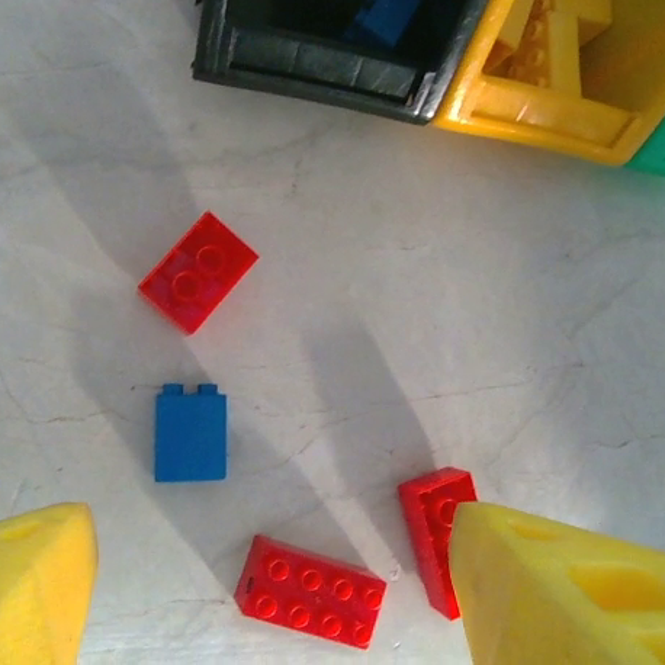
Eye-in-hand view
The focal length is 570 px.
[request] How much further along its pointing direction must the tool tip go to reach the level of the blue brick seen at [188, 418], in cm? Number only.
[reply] 14
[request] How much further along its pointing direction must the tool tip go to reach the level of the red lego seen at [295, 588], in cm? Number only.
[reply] 11
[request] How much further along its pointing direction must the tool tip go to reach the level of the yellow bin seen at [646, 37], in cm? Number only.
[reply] 26
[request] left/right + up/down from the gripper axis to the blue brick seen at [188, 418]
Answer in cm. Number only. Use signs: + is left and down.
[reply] (+4, +8)
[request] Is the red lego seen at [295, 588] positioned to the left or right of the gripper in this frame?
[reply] right
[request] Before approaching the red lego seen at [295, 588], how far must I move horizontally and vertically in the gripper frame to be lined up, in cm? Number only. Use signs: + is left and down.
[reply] (-1, +15)
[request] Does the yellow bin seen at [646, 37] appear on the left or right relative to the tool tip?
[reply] right
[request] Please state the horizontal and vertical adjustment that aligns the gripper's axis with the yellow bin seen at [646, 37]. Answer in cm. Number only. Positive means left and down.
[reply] (-20, -8)
